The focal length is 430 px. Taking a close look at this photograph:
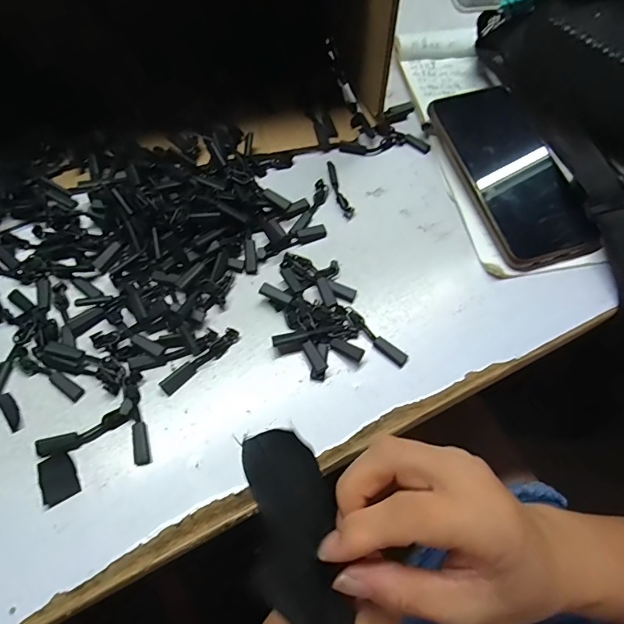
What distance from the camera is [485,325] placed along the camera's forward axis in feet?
0.98

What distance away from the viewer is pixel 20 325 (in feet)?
0.96

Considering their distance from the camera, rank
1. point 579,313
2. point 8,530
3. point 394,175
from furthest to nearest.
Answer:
point 394,175
point 579,313
point 8,530

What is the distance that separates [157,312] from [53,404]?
0.08 meters

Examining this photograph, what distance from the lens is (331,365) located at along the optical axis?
287 millimetres

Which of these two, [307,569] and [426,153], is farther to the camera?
[426,153]

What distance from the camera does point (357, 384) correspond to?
28.1 cm

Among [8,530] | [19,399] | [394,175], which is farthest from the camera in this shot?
[394,175]

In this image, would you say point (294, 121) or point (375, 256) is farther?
point (294, 121)

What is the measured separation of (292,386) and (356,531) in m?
0.12

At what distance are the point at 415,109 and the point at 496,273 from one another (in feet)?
0.59

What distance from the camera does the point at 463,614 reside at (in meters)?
0.17

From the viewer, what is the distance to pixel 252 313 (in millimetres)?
302

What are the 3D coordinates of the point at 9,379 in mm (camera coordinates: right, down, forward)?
(-193, 43, 278)

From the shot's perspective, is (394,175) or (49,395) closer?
(49,395)

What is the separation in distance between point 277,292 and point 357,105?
0.21 metres

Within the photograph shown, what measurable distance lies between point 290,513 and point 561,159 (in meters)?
0.33

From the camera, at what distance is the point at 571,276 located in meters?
0.32

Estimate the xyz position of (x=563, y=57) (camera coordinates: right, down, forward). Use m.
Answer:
(0.200, -0.202, 0.345)

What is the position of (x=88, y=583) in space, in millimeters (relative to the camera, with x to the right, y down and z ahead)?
(-117, 143, 228)

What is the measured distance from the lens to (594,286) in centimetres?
31.4

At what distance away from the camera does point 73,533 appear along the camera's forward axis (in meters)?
0.24

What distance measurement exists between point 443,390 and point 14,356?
0.915 feet
